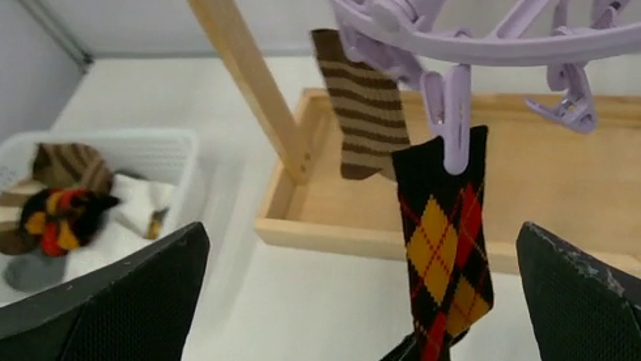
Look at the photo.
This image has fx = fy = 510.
How long is the clip at pixel (446, 96), measured along its longest visible side? (Unit: cm)
5.2 centimeters.

Quick one: the clip at pixel (446, 96) or the sock at pixel (365, 97), which is farther out from the camera?
The sock.

What is the distance between the sock at pixel (365, 97) and the clip at pixel (446, 96), measured point to point? (Unit: cm)
16.5 centimeters.

